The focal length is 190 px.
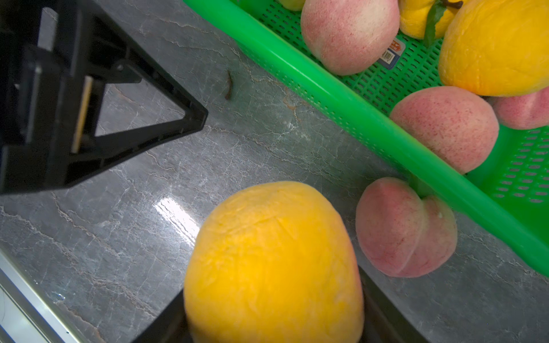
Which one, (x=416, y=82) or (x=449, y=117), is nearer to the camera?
(x=449, y=117)

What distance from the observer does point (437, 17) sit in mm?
173

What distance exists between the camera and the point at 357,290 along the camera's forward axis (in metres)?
0.075

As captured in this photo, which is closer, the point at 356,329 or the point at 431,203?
the point at 356,329

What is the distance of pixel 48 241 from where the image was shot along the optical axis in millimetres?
191

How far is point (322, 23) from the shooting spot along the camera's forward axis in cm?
15.5

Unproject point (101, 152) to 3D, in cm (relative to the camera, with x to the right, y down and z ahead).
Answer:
(-8.1, -0.7, 8.8)

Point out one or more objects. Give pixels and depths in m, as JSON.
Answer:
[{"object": "pink-red toy peach", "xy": [404, 229], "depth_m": 0.136}]

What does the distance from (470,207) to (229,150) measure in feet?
0.627

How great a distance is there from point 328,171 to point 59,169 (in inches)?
7.50

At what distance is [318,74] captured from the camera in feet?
0.363

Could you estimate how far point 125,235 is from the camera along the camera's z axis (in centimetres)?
19.4

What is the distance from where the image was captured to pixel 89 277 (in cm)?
18.8

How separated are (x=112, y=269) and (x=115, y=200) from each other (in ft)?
0.207

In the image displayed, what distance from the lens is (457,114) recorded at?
5.39 inches

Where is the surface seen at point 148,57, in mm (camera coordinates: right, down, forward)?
(-57, -46, 85)

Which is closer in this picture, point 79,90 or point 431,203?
point 79,90

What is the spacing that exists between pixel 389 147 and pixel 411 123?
65 millimetres
